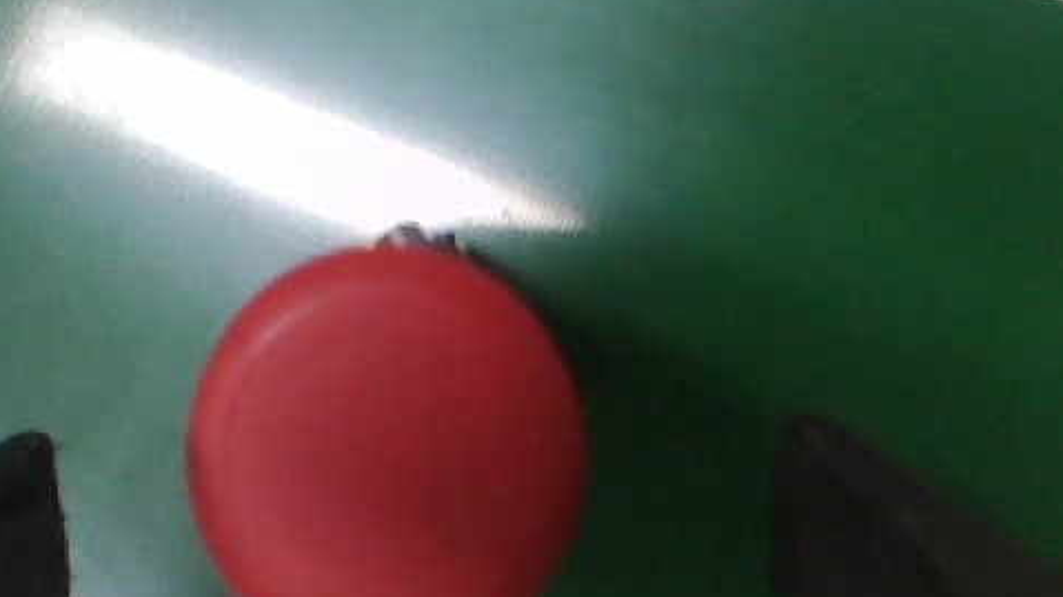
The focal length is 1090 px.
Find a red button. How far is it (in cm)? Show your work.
Location: (387, 447)
Opposite edges: (191, 492), (581, 427)
Size in the image = sqrt((581 - 191)^2 + (492 - 427)^2) = 395 px
Physical size: about 4.3 cm
Depth = focal length * physical size / size in the image = 1090 * 4.3 / 395 = 11.9 cm
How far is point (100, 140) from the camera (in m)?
0.186
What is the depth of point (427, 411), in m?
0.115
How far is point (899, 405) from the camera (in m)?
0.171
